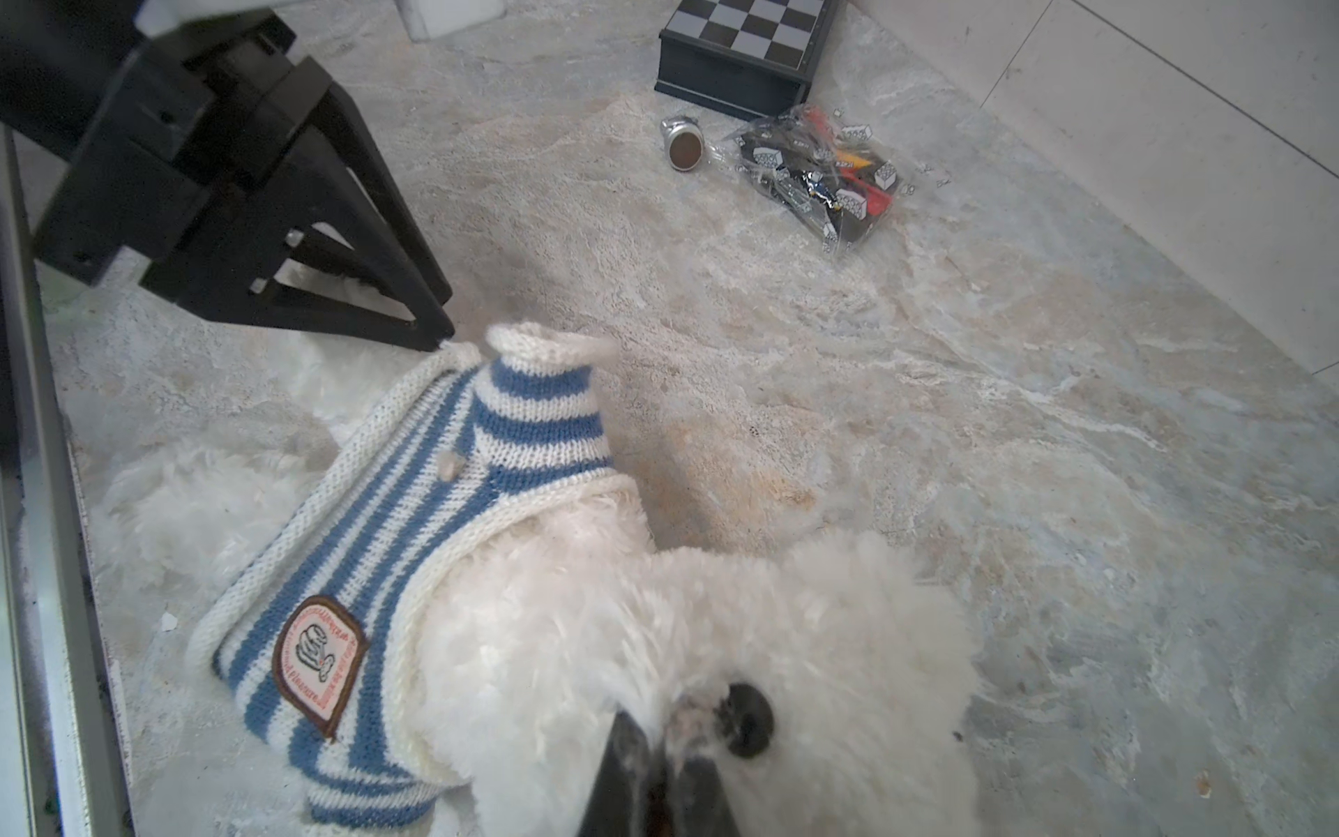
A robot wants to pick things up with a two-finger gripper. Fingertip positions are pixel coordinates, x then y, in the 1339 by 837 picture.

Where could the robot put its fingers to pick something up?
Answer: [[656, 155], [708, 156]]

